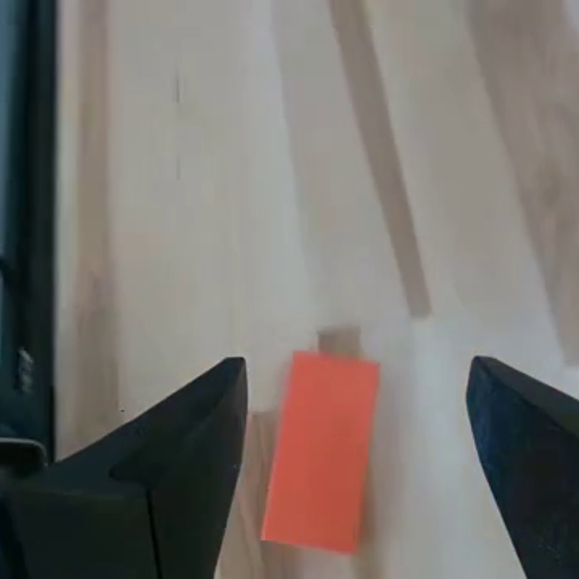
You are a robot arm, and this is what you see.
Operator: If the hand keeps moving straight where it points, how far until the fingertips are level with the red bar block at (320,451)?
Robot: Approx. 42 mm.
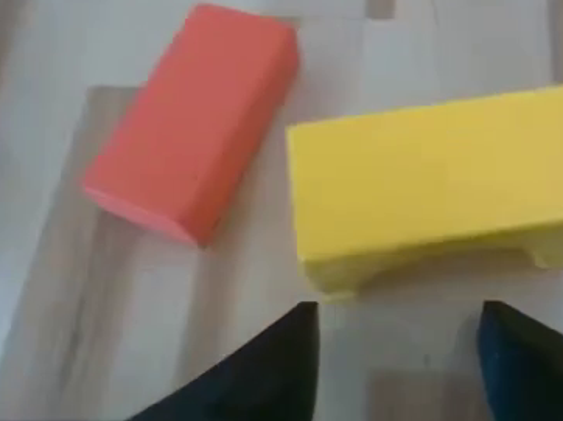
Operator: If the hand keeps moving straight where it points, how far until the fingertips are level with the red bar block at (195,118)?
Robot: Approx. 26 mm.
